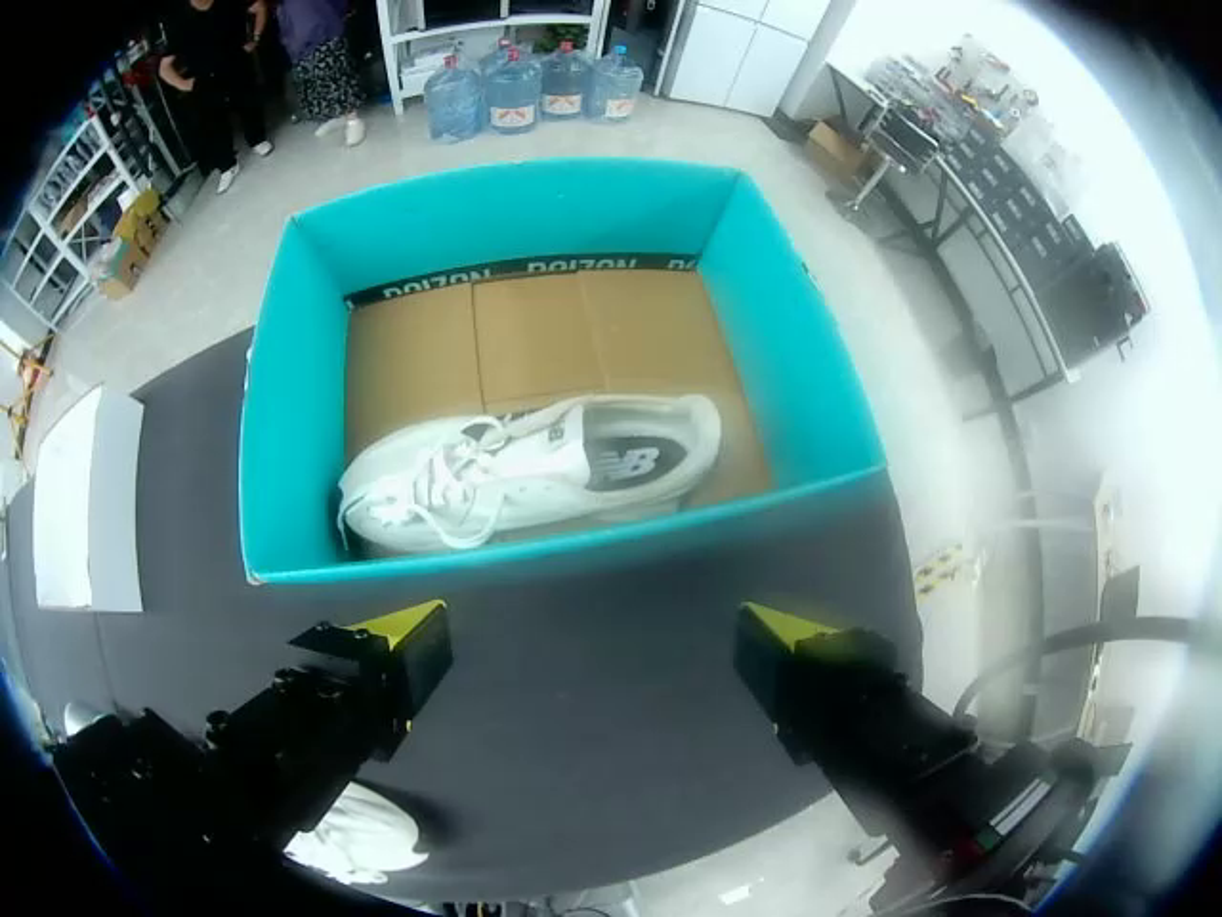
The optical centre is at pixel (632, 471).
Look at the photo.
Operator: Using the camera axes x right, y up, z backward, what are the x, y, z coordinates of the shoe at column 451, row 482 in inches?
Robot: (-3.8, -0.5, -10.0)
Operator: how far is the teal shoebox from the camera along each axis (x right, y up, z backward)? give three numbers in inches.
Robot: (-1.9, 8.7, -12.1)
